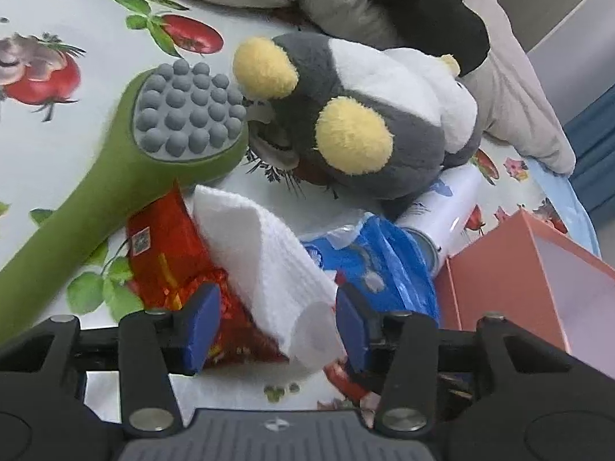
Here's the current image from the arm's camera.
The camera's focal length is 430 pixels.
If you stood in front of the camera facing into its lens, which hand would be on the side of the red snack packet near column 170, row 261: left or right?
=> right
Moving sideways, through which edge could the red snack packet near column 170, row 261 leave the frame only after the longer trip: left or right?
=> right
